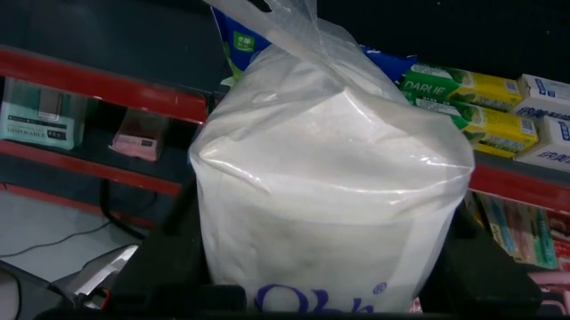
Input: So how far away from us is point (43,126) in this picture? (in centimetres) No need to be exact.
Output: Maybe 75cm.
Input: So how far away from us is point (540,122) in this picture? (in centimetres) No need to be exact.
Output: Maybe 35cm.
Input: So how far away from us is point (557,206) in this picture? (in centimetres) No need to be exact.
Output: Maybe 39cm.
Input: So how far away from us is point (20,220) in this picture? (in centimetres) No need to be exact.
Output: Maybe 123cm.
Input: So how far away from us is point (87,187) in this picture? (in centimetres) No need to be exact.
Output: Maybe 121cm.
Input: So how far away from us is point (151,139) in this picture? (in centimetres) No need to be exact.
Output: Maybe 76cm.
